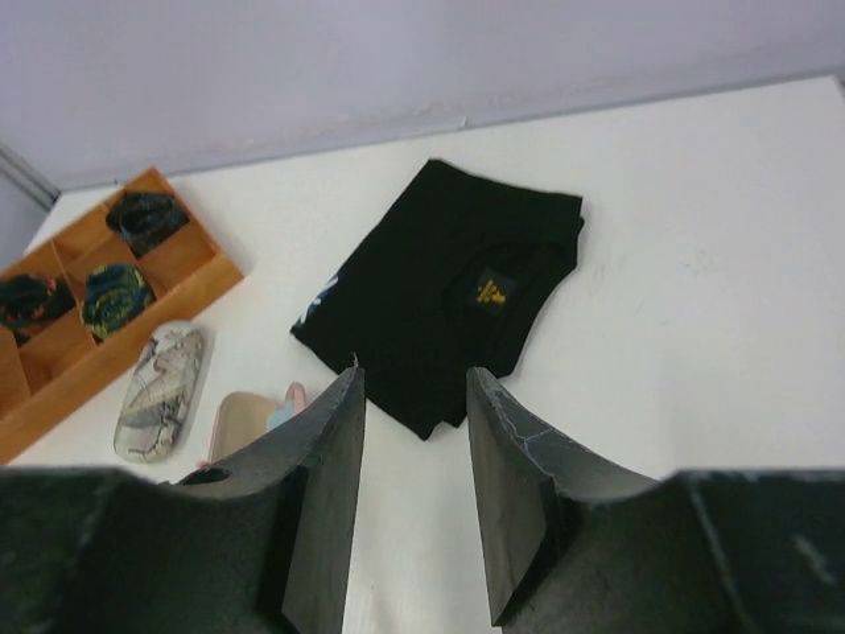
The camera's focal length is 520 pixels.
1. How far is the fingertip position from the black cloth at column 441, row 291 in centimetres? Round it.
37
